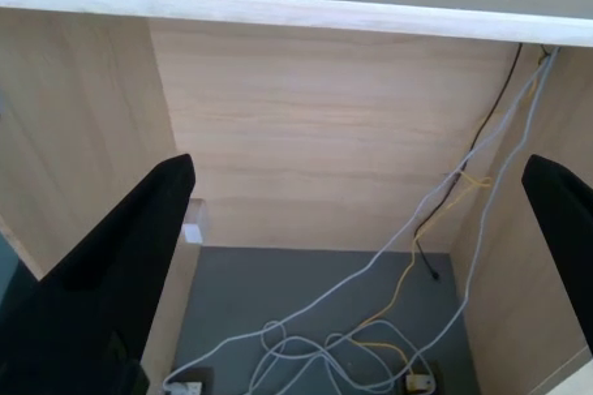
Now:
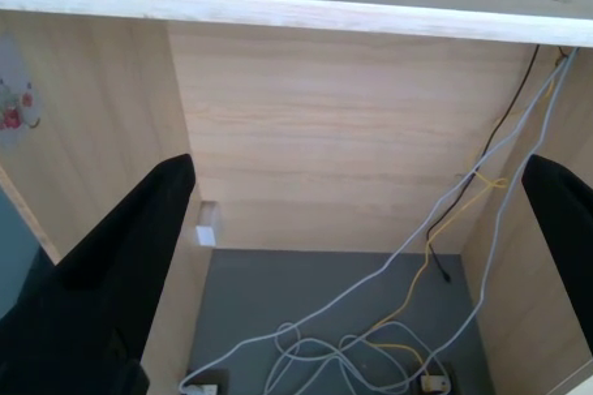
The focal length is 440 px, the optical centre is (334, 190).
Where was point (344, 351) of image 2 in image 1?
[330, 349]
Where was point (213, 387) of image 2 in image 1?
[197, 385]
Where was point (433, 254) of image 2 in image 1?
[420, 253]
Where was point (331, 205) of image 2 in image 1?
[318, 203]
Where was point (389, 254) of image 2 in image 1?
[374, 253]
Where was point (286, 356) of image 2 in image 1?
[271, 354]
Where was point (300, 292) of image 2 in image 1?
[287, 290]
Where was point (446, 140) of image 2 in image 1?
[431, 138]
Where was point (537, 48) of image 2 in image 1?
[520, 47]
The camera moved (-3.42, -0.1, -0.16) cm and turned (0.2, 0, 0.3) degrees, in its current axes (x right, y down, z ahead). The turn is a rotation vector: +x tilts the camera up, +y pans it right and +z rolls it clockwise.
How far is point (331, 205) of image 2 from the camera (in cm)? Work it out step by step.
Match in image 1: (318, 203)
Lens distortion: small
Without the rotation = (318, 203) rotated by (-0.2, 0, -0.3) degrees = (318, 205)
Disparity in x = 318 − 331 = -13 px
Pixels from centre = 318 − 334 = -16 px
Depth = (focal length × move right − pixels from centre × move ahead) / disparity = (440 × (-3.42) − (-16) × (-0.16)) / (-13) = (-1504.8 − 2.56) / (-13) = -1507.36 / (-13) = 116.0 cm
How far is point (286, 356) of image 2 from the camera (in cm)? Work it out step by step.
Match in image 1: (271, 354)
Lens distortion: small
Without the rotation = (271, 354) rotated by (-0.2, 0, -0.3) degrees = (272, 356)
Disparity in x = 272 − 286 = -14 px
Pixels from centre = 272 − 334 = -62 px
Depth = (focal length × move right − pixels from centre × move ahead) / disparity = (440 × (-3.42) − (-62) × (-0.16)) / (-14) = (-1504.8 − 9.92) / (-14) = -1514.72 / (-14) = 108.2 cm
